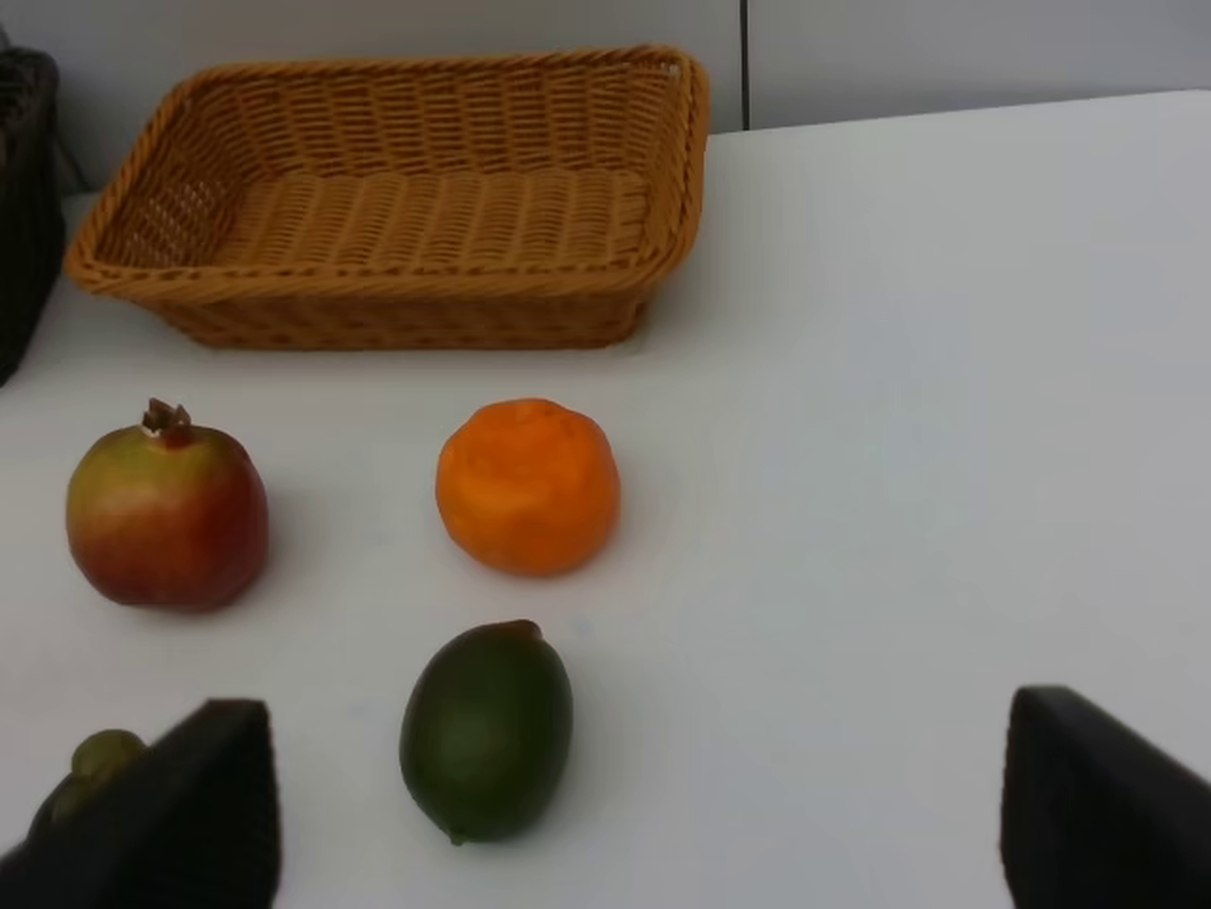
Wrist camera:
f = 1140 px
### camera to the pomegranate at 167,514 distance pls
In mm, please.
424

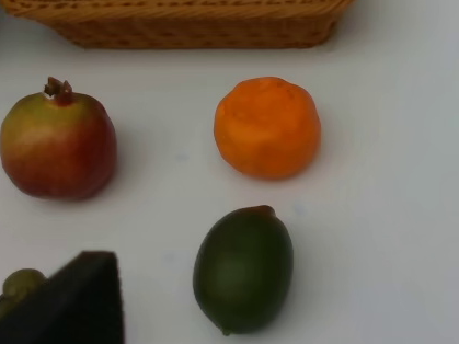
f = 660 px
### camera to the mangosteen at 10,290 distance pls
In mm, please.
363

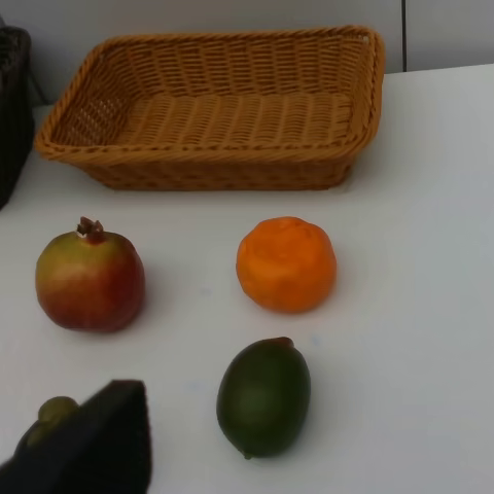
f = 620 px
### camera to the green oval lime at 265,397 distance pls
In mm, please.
362

